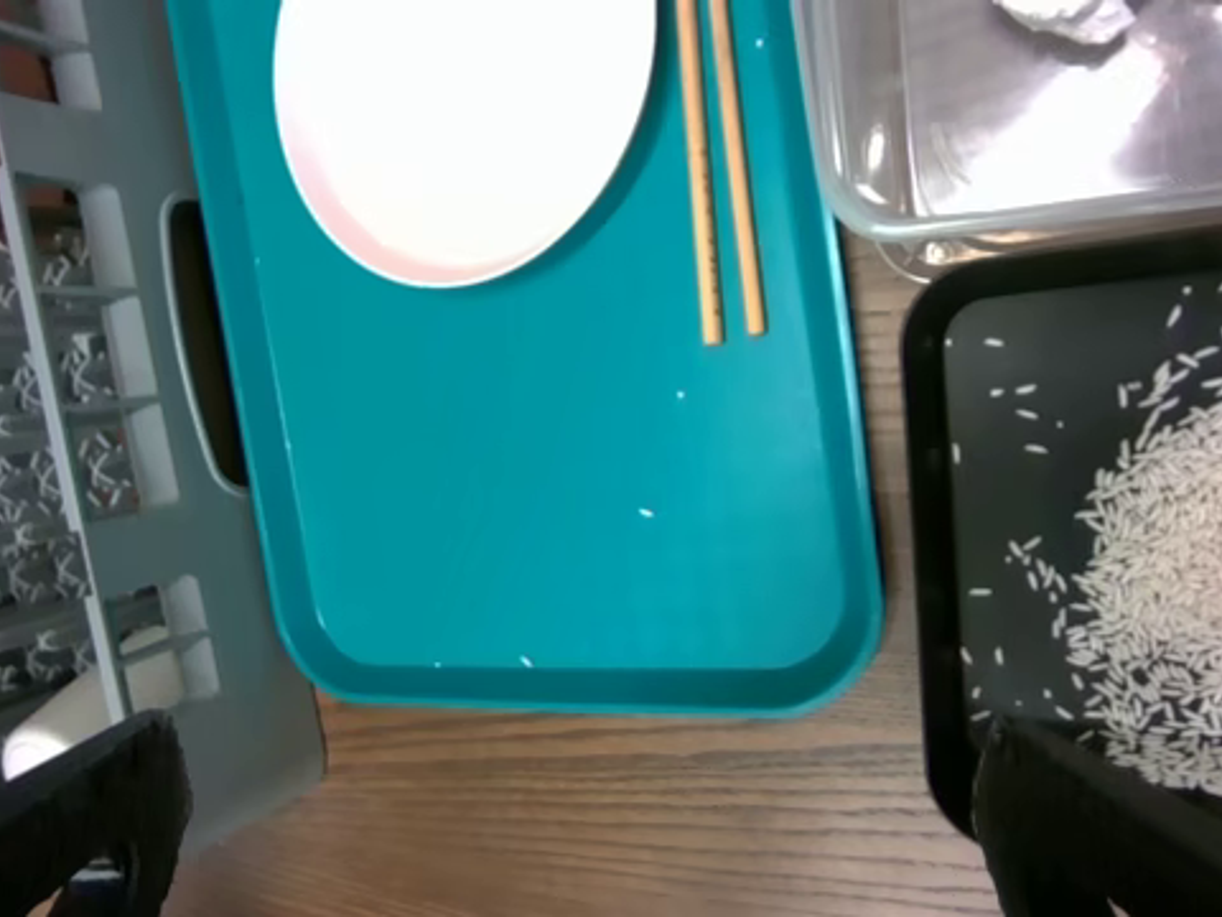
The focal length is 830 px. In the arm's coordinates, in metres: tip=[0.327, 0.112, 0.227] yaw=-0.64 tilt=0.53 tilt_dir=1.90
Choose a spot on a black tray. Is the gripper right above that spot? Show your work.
Black tray: pixel (1075, 304)
Going straight down, the gripper lands at: (852, 475)
Error right in the image ≈ 0.066 m
Error up in the image ≈ 0.059 m
Image right, in the arm's axes = (cos(yaw), sin(yaw)) = (cos(-0.64), sin(-0.64)) = (0.802, -0.597)
Image up, in the arm's axes = (-sin(yaw), cos(yaw)) = (0.597, 0.802)
Move = error right × image right + error up × image up = 0.066 × (0.802, -0.597) + 0.059 × (0.597, 0.802) = (0.088, 0.008) m
Target = tip + move = (0.327, 0.112) + (0.088, 0.008) = (0.415, 0.120) m
Distance to move = √(0.088² + 0.008²) = 0.088 m
Lined up (within 0.02 m)? 0.088 ≥ 0.02, so no
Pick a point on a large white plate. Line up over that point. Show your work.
Large white plate: pixel (459, 103)
Going straight down, the gripper lands at: (852, 475)
Error right in the image ≈ -0.170 m
Error up in the image ≈ 0.148 m
Image right, in the arm's axes = (cos(yaw), sin(yaw)) = (cos(-0.64), sin(-0.64)) = (0.802, -0.597)
Image up, in the arm's axes = (-sin(yaw), cos(yaw)) = (0.597, 0.802)
Move = error right × image right + error up × image up = -0.170 × (0.802, -0.597) + 0.148 × (0.597, 0.802) = (-0.048, 0.220) m
Target = tip + move = (0.327, 0.112) + (-0.048, 0.220) = (0.279, 0.332) m
Distance to move = √((-0.048)² + 0.220²) = 0.225 m
Lined up to begin with (within 0.02 m)? 0.225 ≥ 0.02, so no
